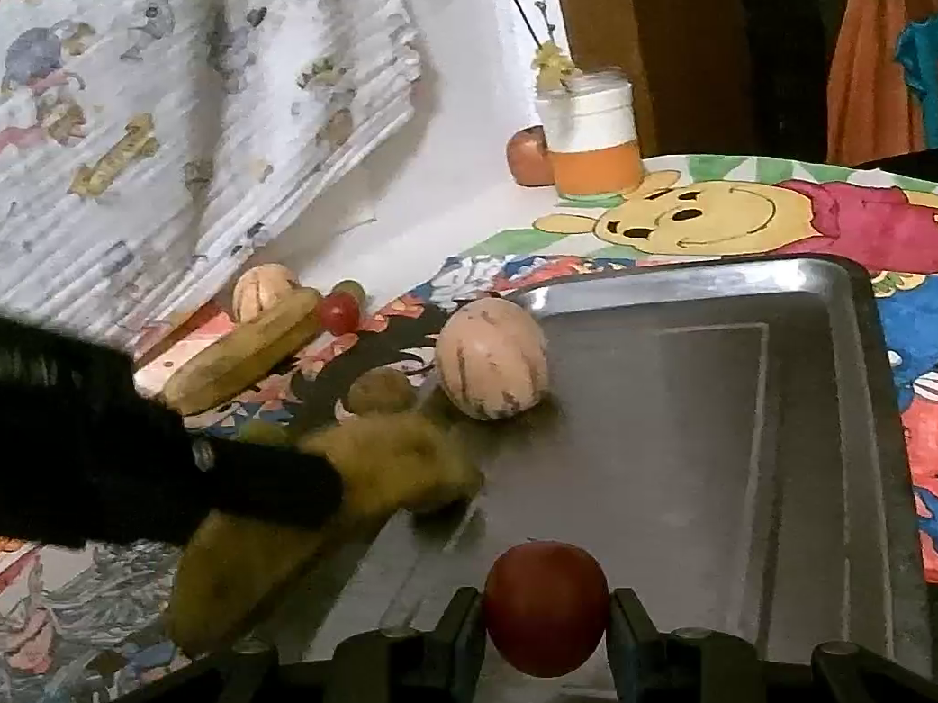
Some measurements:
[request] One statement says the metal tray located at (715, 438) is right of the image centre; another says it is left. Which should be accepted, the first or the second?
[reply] the first
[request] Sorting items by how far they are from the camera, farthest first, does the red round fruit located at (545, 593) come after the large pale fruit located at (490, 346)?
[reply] yes
